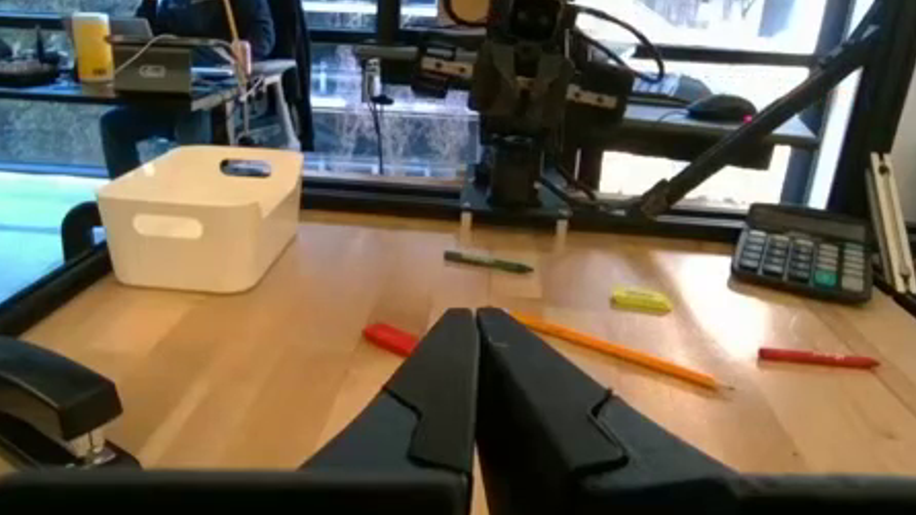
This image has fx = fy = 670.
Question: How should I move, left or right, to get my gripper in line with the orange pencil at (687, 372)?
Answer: right

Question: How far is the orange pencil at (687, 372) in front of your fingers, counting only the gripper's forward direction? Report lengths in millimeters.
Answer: 304 millimetres

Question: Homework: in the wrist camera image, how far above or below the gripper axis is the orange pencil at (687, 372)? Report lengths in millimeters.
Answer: down 199 millimetres

